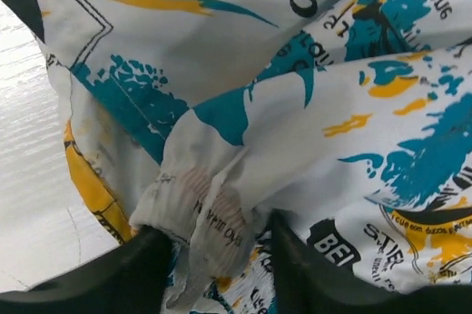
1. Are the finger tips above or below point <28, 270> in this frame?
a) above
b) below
a) above
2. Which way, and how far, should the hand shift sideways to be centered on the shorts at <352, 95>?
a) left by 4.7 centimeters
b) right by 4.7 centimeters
b) right by 4.7 centimeters
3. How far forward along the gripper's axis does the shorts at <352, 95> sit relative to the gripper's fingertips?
2.0 centimeters
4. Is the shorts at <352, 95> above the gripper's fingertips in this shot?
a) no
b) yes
b) yes
